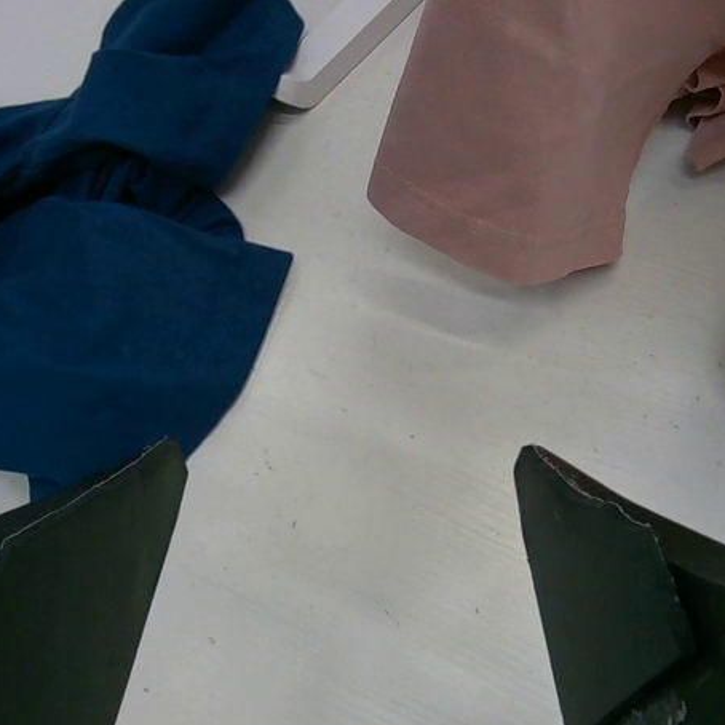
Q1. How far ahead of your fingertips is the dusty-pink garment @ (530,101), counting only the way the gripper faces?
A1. 115 millimetres

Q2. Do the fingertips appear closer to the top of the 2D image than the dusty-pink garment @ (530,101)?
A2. no

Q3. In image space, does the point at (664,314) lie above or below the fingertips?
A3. above

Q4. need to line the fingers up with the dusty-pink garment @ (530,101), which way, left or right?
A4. right

